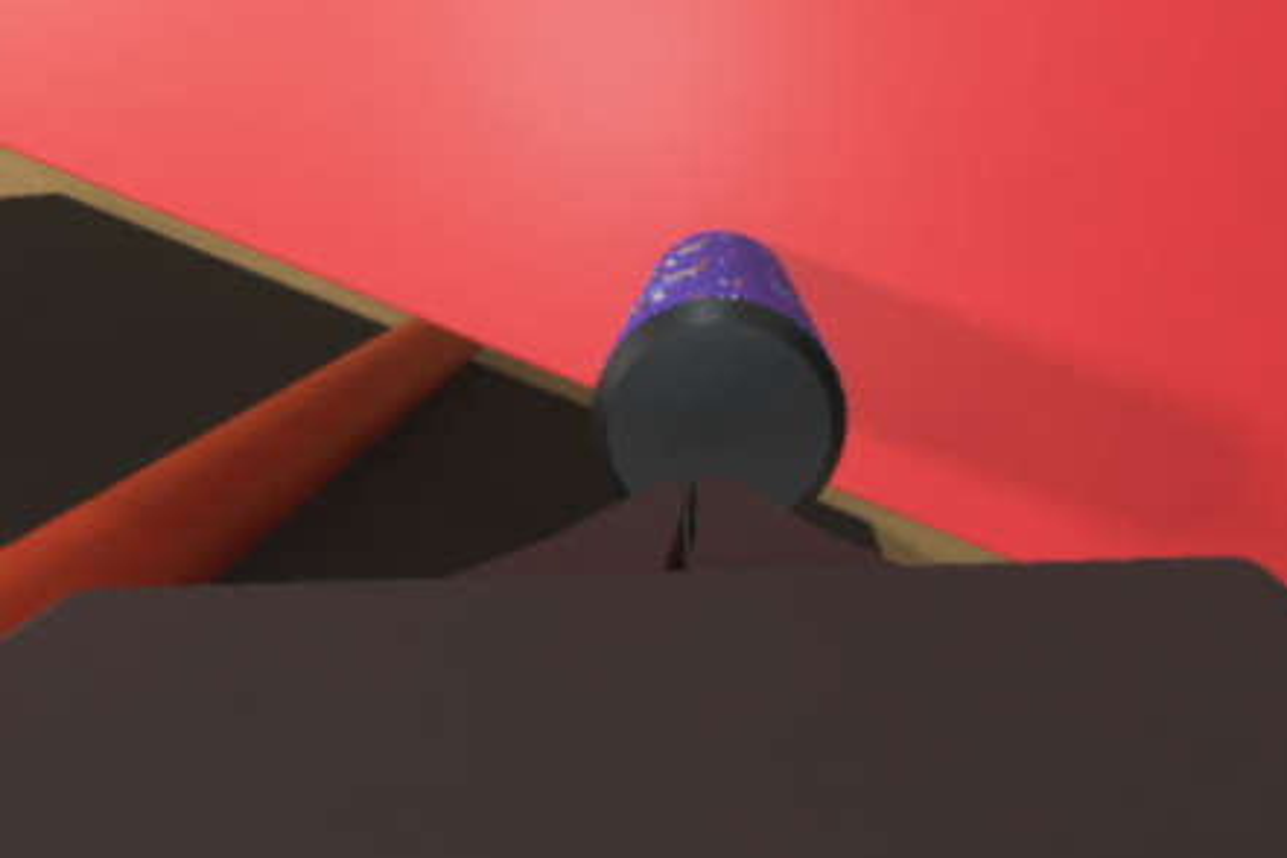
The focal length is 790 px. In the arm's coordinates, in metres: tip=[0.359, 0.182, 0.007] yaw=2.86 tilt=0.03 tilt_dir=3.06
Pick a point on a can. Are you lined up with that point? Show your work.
Can: at (719, 380)
Where the gripper would land: (701, 464)
Offset right in the picture ≈ 0.004 m
Offset up in the picture ≈ 0.017 m
Picture right, in the arm's axes = (cos(yaw), sin(yaw)) = (cos(2.86), sin(2.86)) = (-0.961, 0.278)
Picture up, in the arm's axes = (-sin(yaw), cos(yaw)) = (-0.278, -0.961)
Move = offset right × picture right + offset up × picture up = 0.004 × (-0.961, 0.278) + 0.017 × (-0.278, -0.961) = (-0.009, -0.015) m
Target = tip + move = (0.359, 0.182) + (-0.009, -0.015) = (0.350, 0.167) m
Length of the move = √((-0.009)² + (-0.015)²) = 0.017 m
Lined up (within 0.02 m)? 0.017 < 0.02, so yes
